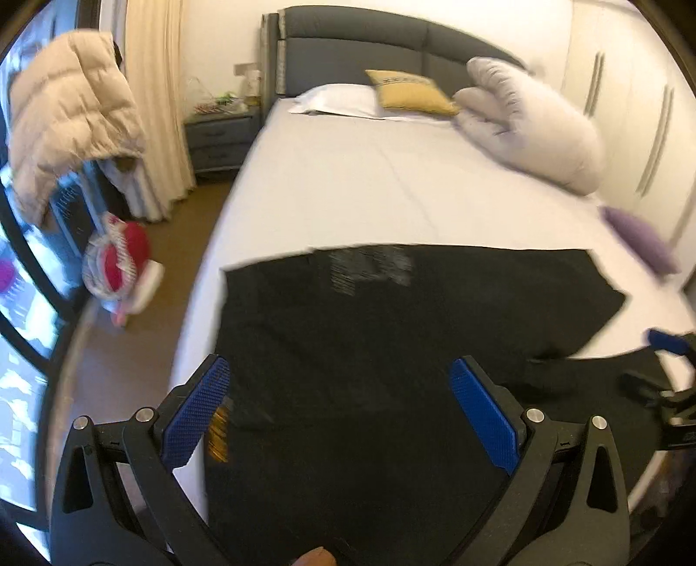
In the real scene, the point at <241, 147> and the red bag @ <126, 261> are separated by 41 inches, point to point.
The extra depth of the point at <241, 147> over the point at <418, 139> is 27 inches.
In this image, the depth of the red bag @ <126, 261> is roughly 27 inches.
From the look of it, the point at <485, 242> is 14 inches from the camera.
